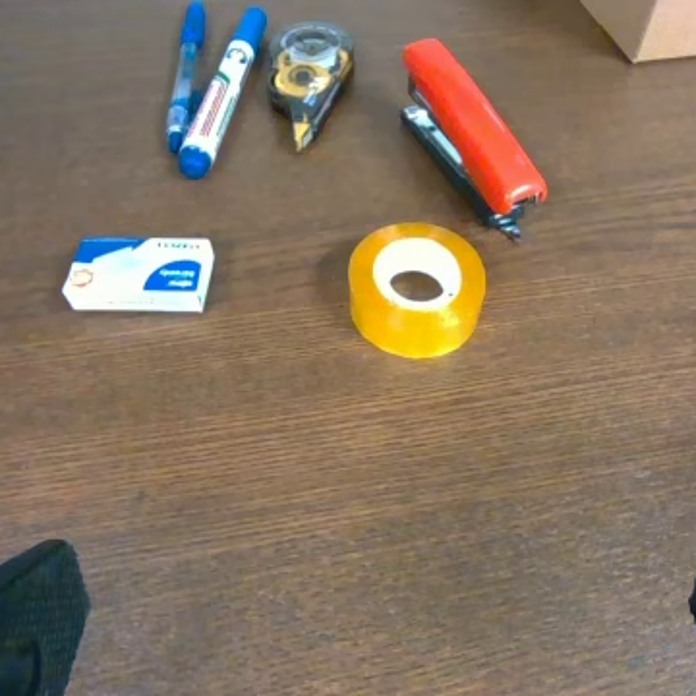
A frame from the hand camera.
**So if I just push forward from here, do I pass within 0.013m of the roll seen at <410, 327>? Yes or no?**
No

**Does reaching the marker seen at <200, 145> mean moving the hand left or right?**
Left

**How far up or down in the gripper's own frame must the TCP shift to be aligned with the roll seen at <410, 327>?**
Down by 2.4cm

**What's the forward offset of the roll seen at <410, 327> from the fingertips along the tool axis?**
Around 14.4cm

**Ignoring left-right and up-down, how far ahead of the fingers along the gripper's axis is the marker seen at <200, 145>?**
Around 23.0cm

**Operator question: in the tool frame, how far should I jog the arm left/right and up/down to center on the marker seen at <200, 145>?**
Left by 9.1cm and up by 2.9cm

